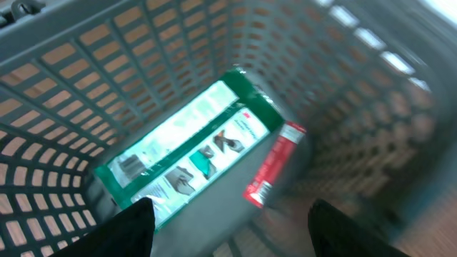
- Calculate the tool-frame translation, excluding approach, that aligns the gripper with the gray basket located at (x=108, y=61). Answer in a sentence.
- It's 13.2 cm left and 2.8 cm up in the gripper's frame.
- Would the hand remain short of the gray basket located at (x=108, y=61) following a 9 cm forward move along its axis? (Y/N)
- Y
